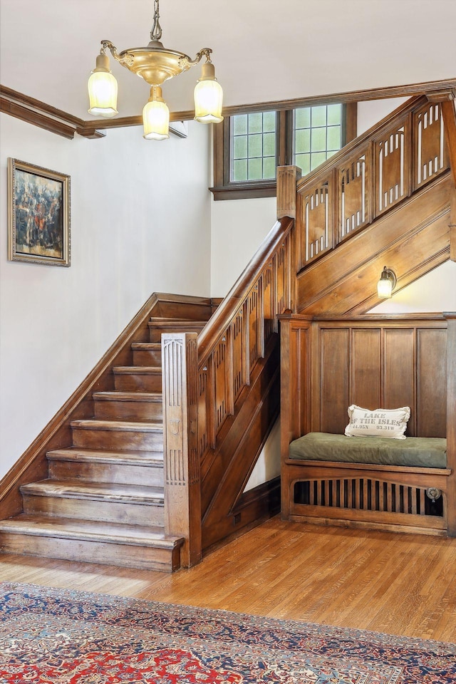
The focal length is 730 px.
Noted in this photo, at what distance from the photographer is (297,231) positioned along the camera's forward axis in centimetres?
621

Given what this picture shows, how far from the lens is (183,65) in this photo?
2877 mm

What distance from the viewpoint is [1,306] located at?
16.0ft

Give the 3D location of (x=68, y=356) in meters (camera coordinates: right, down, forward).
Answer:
(-1.21, 0.11, 5.55)

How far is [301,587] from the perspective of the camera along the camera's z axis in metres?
4.07

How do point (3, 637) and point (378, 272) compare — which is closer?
point (3, 637)

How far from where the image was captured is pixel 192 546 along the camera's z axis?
4.45 metres

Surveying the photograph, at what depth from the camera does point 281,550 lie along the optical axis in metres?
4.80

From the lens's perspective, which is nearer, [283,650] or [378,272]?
[283,650]

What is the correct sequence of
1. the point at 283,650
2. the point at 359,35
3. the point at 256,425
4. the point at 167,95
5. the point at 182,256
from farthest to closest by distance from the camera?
the point at 182,256
the point at 256,425
the point at 167,95
the point at 359,35
the point at 283,650

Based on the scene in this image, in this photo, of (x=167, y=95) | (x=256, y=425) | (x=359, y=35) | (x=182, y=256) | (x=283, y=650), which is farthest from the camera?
(x=182, y=256)

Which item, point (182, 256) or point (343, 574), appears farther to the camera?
point (182, 256)

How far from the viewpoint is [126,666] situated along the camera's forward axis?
306cm

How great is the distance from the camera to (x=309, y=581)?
4164mm

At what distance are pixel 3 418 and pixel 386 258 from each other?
3.22 metres

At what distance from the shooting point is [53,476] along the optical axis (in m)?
5.34

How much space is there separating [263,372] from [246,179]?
9.70ft

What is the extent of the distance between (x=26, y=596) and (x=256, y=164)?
17.6 ft

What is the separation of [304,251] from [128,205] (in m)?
1.58

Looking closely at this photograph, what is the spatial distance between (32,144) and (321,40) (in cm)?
228

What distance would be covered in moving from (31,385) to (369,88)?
304 centimetres

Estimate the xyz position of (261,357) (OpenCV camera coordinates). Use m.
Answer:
(0.26, 0.12, 5.72)

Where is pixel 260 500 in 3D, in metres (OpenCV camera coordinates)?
(0.25, 1.22, 5.60)
